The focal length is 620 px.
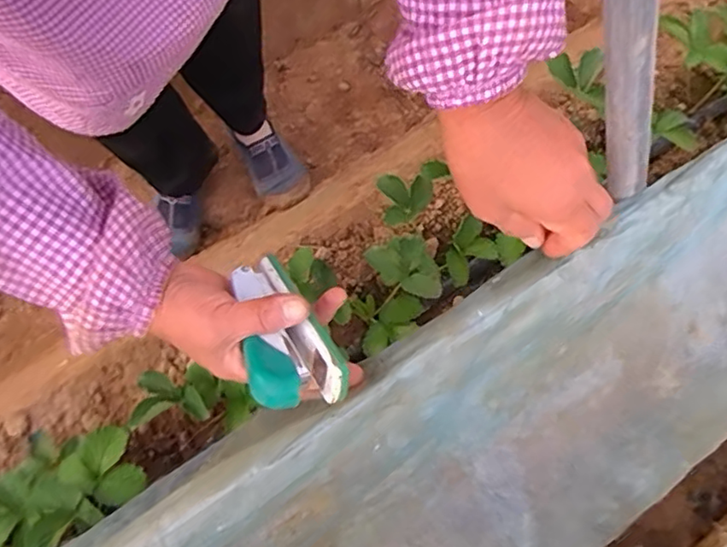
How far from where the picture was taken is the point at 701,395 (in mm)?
555

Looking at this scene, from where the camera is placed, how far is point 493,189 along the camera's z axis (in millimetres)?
362

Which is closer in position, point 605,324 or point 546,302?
point 546,302

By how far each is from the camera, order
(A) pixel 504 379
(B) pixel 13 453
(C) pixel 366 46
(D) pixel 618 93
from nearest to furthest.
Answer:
(D) pixel 618 93 < (A) pixel 504 379 < (B) pixel 13 453 < (C) pixel 366 46

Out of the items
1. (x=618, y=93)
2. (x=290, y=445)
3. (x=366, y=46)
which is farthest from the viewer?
(x=366, y=46)

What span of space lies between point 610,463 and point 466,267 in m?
0.27

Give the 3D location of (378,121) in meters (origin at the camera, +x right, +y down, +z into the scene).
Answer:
(0.028, -0.277, 1.125)

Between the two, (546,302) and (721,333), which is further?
(721,333)

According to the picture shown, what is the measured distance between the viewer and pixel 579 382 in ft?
1.90

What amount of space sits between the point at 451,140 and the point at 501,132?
0.03 metres

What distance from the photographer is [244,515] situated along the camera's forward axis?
0.41m

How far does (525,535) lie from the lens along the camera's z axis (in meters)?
0.58

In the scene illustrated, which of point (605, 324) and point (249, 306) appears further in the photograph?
point (605, 324)

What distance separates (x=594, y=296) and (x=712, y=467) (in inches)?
17.11

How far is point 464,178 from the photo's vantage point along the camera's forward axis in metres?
0.37

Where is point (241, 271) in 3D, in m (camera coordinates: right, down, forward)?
(-0.089, -0.002, 0.447)

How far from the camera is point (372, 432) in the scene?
42.9 cm

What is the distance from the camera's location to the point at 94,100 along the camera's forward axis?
2.097 ft

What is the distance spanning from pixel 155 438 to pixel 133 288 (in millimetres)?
416

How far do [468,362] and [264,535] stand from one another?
0.669 feet

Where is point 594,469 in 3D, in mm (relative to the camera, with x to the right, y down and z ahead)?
(211, 179, 567)

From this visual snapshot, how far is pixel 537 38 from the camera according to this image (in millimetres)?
318

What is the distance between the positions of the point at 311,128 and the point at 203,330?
2.616 ft
